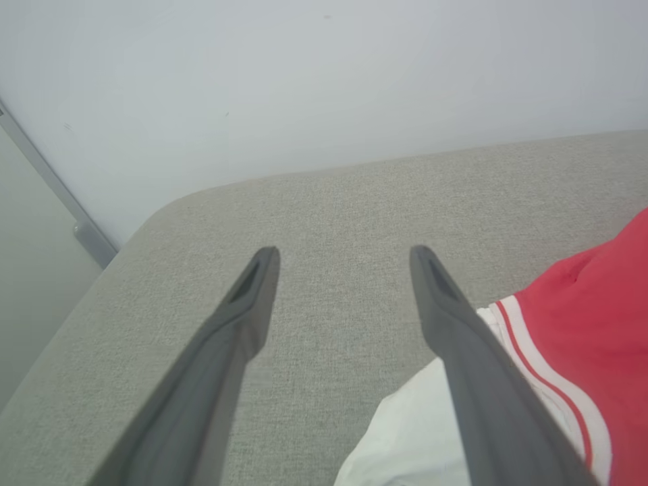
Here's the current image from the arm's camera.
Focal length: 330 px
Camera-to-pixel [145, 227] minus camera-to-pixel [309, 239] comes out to 13.5 cm.
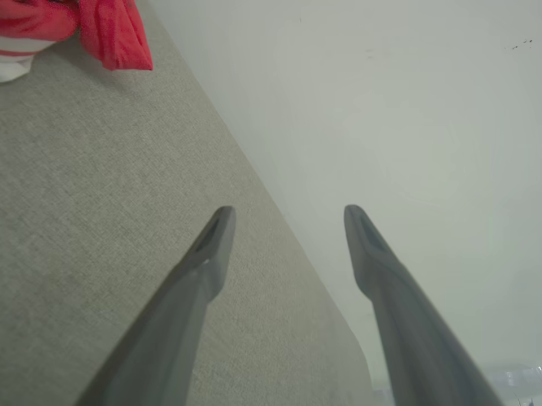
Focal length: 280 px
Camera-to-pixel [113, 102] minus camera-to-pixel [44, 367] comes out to 8.9 cm.
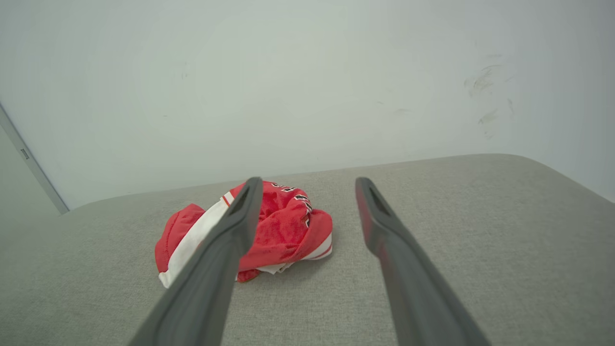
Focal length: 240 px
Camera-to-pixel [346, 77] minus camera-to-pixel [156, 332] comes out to 52.7 cm.
